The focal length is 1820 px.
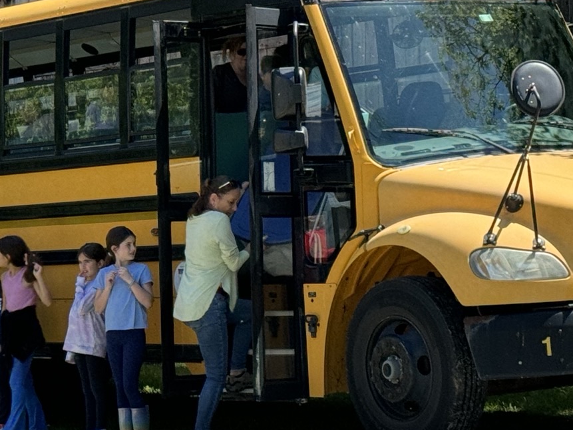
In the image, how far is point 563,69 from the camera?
12.0 m

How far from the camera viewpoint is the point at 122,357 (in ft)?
39.7

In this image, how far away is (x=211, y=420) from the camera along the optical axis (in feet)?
38.9

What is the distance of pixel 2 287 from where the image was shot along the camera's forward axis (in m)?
13.0

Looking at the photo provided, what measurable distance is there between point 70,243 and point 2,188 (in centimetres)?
95

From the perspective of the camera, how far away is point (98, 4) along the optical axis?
13.1 metres

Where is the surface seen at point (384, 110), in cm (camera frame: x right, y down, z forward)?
(60, -64, 1128)

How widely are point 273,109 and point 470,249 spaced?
5.73 feet

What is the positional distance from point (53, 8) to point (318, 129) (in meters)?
3.18

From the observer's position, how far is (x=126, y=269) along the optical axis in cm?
1198

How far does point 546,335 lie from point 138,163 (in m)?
3.63

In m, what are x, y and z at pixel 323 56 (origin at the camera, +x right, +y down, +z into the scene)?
(0.22, -0.98, 11.30)

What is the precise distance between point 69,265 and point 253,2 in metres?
2.64

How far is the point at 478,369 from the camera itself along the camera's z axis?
33.4 ft

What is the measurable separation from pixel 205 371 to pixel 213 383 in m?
0.10

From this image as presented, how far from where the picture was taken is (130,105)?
12.7 meters

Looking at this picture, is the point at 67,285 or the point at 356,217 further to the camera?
the point at 67,285

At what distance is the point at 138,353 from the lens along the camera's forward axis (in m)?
12.1

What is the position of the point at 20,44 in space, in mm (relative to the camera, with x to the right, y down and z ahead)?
(-2027, -1298, 13792)
